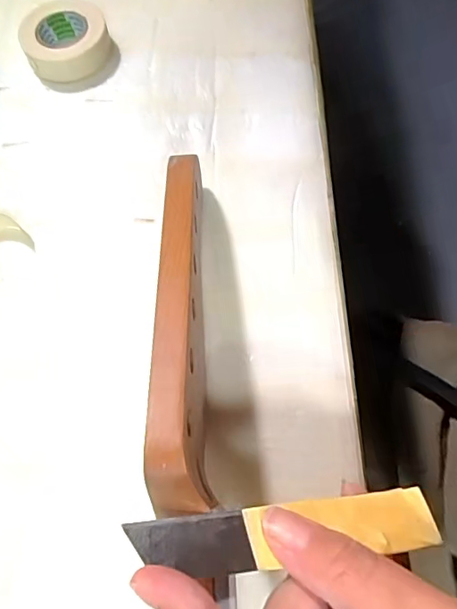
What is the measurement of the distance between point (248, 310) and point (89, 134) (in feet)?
0.51

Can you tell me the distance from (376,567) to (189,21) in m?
0.33

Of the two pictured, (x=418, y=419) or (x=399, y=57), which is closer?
(x=418, y=419)

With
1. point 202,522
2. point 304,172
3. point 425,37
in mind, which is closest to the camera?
point 202,522

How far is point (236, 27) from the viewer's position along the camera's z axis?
330 mm

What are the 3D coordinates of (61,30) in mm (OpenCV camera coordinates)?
(-114, -187, 327)

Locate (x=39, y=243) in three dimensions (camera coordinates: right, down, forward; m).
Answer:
(-0.107, -0.034, 0.280)

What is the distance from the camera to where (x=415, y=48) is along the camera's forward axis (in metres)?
1.33

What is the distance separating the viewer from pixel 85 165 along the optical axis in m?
0.30

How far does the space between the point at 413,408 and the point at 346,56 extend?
1137 mm

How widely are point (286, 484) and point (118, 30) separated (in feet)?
1.01

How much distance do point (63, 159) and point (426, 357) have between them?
33.2cm

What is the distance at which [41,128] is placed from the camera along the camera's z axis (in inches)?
11.95

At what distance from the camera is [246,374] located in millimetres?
251

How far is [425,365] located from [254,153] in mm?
245

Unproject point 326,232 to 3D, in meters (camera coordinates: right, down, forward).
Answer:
(0.054, -0.040, 0.278)

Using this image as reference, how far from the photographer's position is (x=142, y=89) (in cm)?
31.6

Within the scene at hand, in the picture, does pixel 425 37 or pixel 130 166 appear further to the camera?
pixel 425 37

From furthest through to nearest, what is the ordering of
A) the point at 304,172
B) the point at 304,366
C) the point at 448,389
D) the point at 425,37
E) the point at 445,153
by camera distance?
the point at 445,153
the point at 425,37
the point at 448,389
the point at 304,172
the point at 304,366

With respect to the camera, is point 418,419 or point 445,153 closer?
point 418,419

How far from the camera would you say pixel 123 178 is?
0.29 meters

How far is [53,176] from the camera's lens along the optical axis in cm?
29.5

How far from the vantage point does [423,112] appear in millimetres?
1393
